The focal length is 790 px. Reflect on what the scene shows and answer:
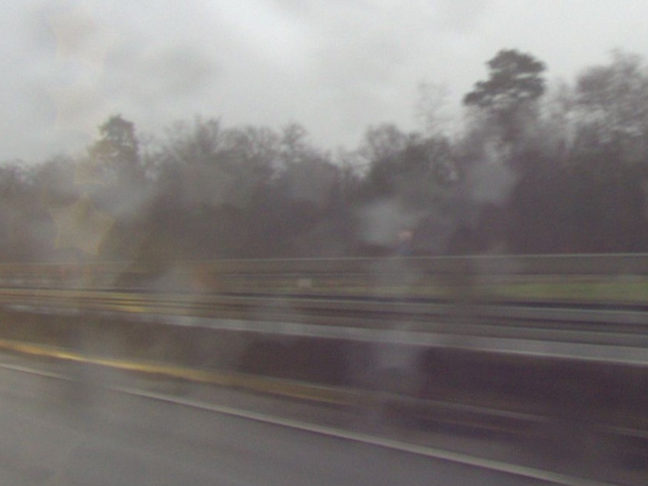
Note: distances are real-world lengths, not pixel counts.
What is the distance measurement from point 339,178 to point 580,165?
2512 cm

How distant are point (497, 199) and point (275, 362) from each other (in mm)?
51048

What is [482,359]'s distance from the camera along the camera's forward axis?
875 centimetres

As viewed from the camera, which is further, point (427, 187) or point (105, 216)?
point (105, 216)

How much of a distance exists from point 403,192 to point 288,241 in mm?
12015

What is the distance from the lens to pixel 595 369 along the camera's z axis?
7.80 m

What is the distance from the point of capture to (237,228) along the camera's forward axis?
5794 cm

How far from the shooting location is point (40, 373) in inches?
447

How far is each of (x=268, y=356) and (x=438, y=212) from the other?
46737 mm

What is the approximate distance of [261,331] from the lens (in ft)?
38.7

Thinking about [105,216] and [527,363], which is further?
[105,216]

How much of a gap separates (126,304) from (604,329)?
885 centimetres

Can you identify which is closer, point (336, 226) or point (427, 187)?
point (427, 187)

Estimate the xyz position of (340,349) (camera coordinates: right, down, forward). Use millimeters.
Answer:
(251, 1361, 10434)

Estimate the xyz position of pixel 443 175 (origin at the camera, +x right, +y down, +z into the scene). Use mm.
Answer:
(8644, -4705, 55877)

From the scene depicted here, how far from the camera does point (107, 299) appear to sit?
14.1 meters

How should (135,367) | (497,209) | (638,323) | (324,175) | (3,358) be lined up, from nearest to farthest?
(638,323), (135,367), (3,358), (497,209), (324,175)

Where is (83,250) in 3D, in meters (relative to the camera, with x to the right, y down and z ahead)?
(-20.99, 0.60, 74.18)

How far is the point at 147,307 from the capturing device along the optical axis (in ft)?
43.5

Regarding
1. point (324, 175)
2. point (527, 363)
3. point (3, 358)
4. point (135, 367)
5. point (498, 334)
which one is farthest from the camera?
point (324, 175)

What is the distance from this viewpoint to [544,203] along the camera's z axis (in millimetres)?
47211

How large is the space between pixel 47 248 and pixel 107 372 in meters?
71.3

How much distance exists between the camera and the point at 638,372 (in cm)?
770
